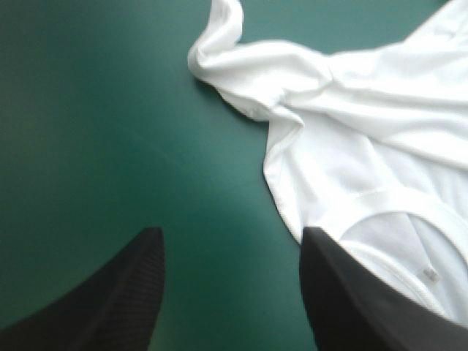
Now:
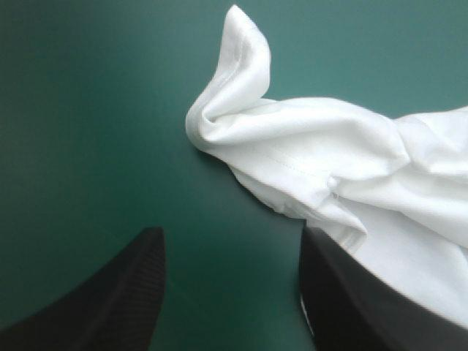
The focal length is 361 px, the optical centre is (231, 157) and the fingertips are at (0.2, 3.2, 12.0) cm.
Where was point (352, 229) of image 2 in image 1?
[295, 123]
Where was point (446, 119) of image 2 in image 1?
[358, 54]
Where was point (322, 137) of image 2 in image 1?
[276, 65]
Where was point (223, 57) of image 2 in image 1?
[212, 15]
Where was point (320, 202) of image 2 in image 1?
[274, 104]
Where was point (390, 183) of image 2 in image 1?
[320, 95]
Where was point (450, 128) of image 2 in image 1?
[359, 59]
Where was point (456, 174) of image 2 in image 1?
[364, 88]
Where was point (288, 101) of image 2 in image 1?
[254, 42]
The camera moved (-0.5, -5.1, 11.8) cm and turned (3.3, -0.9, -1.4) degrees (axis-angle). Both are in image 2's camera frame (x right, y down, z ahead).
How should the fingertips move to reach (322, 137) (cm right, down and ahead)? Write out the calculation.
Same point in image 1: (276, 65)
Lens distortion: small
Corrected for the turn = (276, 65) rotated by (-3.3, 0.9, 1.4) degrees = (283, 88)
Parallax in y = 88 - 137 = -49 px
Pixels from centre = 88 - 157 = -69 px
Depth = (focal length * move down - pixels from centre * move ahead) / parallax = (361 * (-5.1) - (-69) * 11.8) / (-49) = (-1841.1 - (-814.2)) / (-49) = -1026.9 / (-49) = 21.0 cm
Right of the camera = (x - centre x) * depth / focal length = (322 - 231) * 21.0 / 361 = 5.3 cm
Down from the camera = (y - centre y) * depth / focal length = (137 - 157) * 21.0 / 361 = -1.2 cm
From the fingertips = (right, down, depth) - fingertips = (5.3, -1.2, 21.0) - (0.2, 3.2, 12.0) = (5.1, -4.4, 9.0) cm
Between the fingers? no
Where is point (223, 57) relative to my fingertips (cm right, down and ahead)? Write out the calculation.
Same point in image 1: (212, 15)
Lens distortion: small
Corrected for the turn = (212, 15) rotated by (-3.3, 0.9, 1.4) degrees = (221, 38)
Parallax in y = 38 - 57 = -19 px
Pixels from centre = 38 - 157 = -119 px
Depth = (focal length * move down - pixels from centre * move ahead) / parallax = (361 * (-5.1) - (-119) * 11.8) / (-19) = (-1841.1 - (-1404.2)) / (-19) = -436.9 / (-19) = 23.0 cm
Right of the camera = (x - centre x) * depth / focal length = (223 - 231) * 23.0 / 361 = -0.5 cm
Down from the camera = (y - centre y) * depth / focal length = (57 - 157) * 23.0 / 361 = -6.4 cm
From the fingertips = (right, down, depth) - fingertips = (-0.5, -6.4, 23.0) - (0.2, 3.2, 12.0) = (-0.7, -9.6, 11.0) cm
Between the fingers? no
